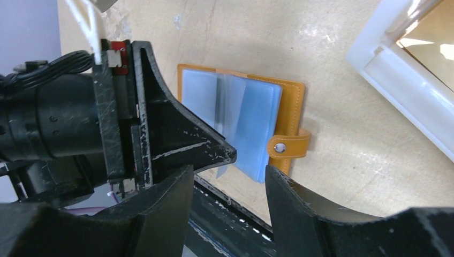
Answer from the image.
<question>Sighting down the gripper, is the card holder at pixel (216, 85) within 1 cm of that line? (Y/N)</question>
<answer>N</answer>
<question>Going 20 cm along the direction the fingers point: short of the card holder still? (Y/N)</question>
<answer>N</answer>
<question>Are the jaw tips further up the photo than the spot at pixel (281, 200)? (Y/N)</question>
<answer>Y</answer>
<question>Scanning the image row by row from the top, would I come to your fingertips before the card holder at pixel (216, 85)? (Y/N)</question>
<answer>N</answer>
